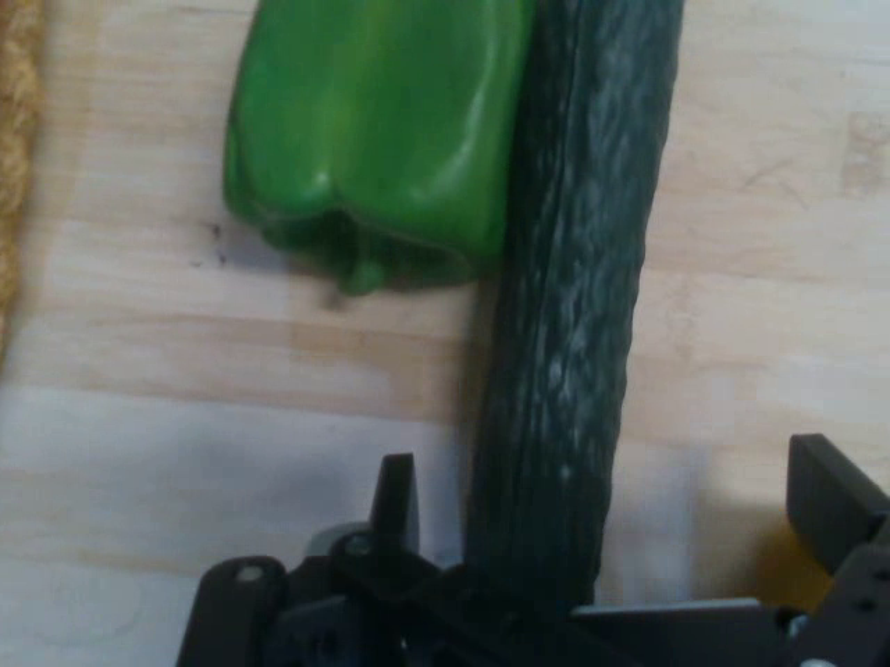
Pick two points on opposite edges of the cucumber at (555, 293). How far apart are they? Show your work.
Physical size ≈ 3.2 cm
Edge pixels: (500, 285), (634, 306)
Apparent size = √((634 - 500)² + (306 - 285)²) = 136 px
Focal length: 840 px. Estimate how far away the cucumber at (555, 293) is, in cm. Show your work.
Distance from the camera = focal length · physical size / apparent size = 840 · 3.2 / 136 = 19.8 cm
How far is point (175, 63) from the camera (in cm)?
24.0
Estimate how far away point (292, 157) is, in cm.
18.9
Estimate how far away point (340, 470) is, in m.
0.228
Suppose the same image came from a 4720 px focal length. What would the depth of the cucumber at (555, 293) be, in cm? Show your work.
Distance from the camera = focal length · physical size / apparent size = 4720 · 3.2 / 136 = 111.1 cm
